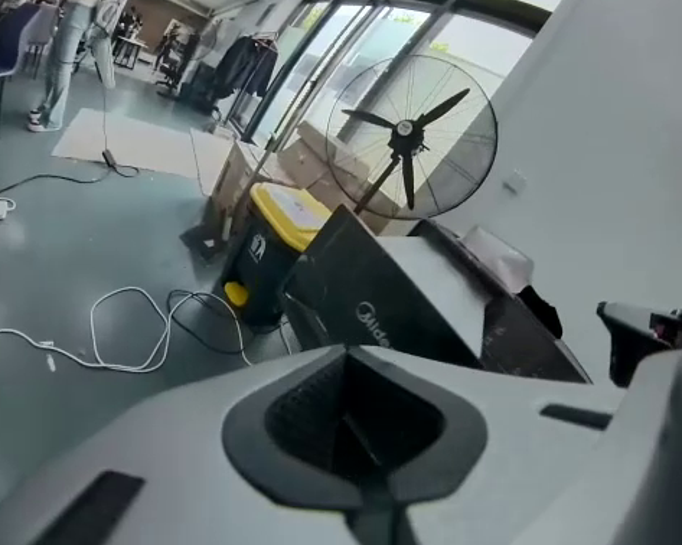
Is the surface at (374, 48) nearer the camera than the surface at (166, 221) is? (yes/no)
No
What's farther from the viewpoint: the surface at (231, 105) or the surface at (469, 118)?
The surface at (231, 105)
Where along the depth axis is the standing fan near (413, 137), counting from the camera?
About 79.4 centimetres
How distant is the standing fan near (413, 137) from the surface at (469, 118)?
About 32.5 centimetres
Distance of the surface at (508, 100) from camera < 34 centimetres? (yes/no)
No
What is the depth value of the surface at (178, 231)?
About 103.5 centimetres
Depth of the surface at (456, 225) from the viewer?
About 103.7 centimetres
